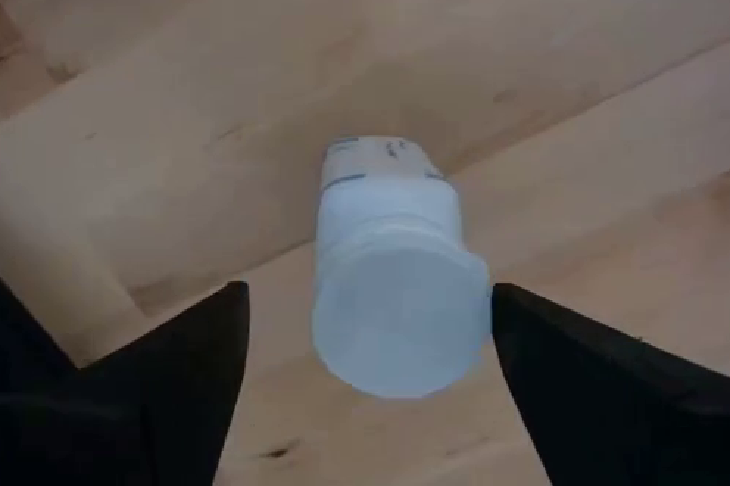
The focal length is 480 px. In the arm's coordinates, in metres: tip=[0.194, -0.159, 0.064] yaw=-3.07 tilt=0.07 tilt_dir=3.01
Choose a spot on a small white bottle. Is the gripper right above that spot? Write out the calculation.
Small white bottle: pixel (395, 287)
Where the gripper would land: (375, 307)
Offset right in the image ≈ 0.004 m
Offset up in the image ≈ 0.009 m
Image right, in the arm's axes = (cos(yaw), sin(yaw)) = (cos(-3.07), sin(-3.07)) = (-0.997, -0.072)
Image up, in the arm's axes = (-sin(yaw), cos(yaw)) = (0.072, -0.997)
Move = offset right · image right + offset up · image up = 0.004 · (-0.997, -0.072) + 0.009 · (0.072, -0.997) = (-0.003, -0.009) m
Goal = tip + move = (0.194, -0.159) + (-0.003, -0.009) = (0.191, -0.168) m
Length of the move = √((-0.003)² + (-0.009)²) = 0.009 m
Lined up (within 0.02 m)? 0.009 < 0.02, so yes
